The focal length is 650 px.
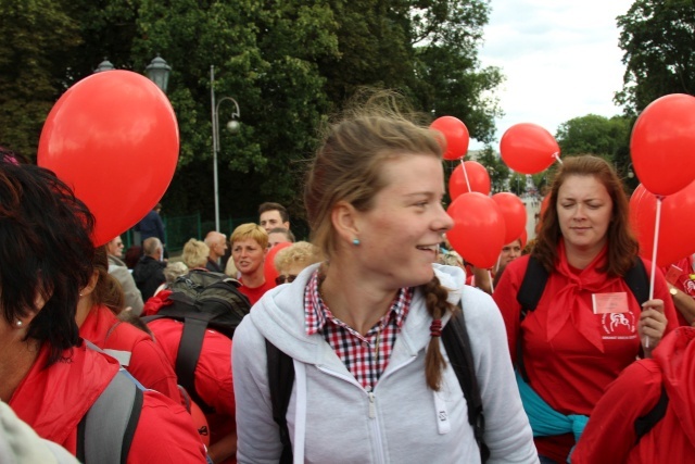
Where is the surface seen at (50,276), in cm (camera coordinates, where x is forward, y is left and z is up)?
(142, 65, -10)

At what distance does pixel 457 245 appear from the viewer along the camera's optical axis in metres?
4.45

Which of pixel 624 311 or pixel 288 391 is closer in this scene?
pixel 288 391

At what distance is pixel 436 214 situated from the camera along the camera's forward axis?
1707 millimetres

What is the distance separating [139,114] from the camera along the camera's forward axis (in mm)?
2266

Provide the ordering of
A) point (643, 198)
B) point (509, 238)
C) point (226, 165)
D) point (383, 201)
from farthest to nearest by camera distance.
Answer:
1. point (226, 165)
2. point (509, 238)
3. point (643, 198)
4. point (383, 201)

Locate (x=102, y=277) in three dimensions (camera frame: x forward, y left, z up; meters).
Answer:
(2.30, 0.87, -0.16)

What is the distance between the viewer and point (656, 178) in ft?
10.5

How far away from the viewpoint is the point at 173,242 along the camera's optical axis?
21.2 meters

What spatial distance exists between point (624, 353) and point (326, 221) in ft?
5.56

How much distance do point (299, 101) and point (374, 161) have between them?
737 inches

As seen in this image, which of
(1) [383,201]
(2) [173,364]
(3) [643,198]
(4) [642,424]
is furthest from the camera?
(3) [643,198]

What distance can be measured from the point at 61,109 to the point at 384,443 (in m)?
1.56

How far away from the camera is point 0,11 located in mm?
17984

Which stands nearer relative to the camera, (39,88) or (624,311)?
(624,311)

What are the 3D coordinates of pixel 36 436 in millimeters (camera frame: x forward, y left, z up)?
(879, 424, -278)

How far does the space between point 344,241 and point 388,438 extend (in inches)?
21.3

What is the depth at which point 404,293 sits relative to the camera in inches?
71.9

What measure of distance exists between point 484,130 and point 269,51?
16.6m

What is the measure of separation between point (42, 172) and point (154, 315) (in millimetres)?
1402

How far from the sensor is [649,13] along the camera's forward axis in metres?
34.7

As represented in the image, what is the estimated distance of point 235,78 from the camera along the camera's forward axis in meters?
18.3

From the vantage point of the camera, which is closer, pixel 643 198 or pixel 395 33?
pixel 643 198
